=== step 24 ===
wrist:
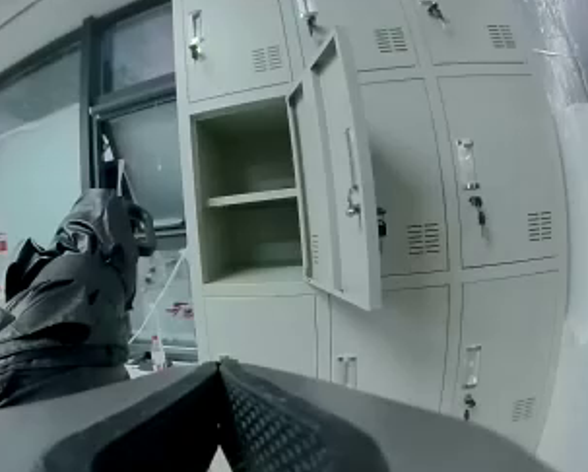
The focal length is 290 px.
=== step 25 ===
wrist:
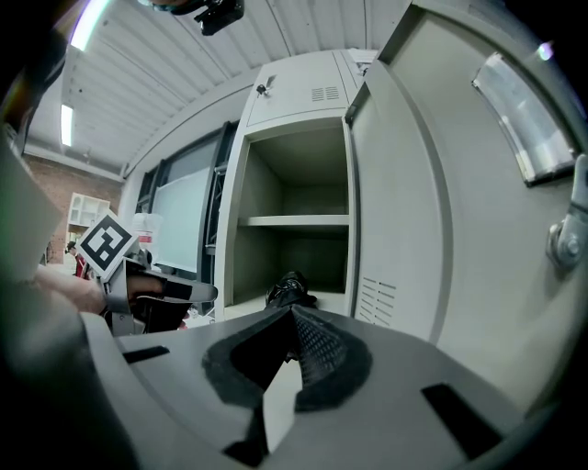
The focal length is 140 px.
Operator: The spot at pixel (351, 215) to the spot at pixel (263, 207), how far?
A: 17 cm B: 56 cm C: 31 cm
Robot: C
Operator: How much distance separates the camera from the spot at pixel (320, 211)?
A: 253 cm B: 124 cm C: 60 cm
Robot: C
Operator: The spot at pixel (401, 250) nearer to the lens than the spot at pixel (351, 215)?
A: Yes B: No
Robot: A
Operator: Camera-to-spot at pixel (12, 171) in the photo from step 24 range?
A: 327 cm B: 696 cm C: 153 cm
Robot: C
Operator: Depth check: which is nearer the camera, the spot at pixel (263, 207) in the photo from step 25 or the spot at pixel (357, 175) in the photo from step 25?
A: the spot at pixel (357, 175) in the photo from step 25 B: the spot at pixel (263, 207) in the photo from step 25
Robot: A
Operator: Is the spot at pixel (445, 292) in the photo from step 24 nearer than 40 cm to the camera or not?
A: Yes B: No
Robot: B
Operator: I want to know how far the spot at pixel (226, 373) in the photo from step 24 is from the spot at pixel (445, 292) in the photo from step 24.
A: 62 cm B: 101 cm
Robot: A
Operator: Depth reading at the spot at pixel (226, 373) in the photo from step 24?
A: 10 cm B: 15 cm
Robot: A
